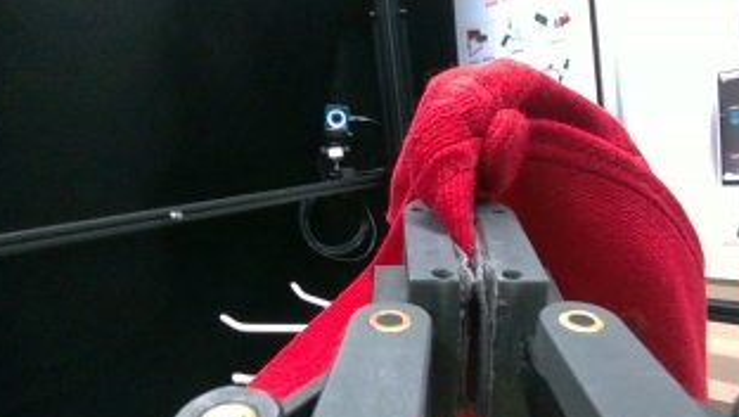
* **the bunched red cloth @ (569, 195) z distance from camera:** 0.5 ft
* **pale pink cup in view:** No
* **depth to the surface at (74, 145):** 3.7 ft
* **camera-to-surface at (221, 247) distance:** 4.4 ft
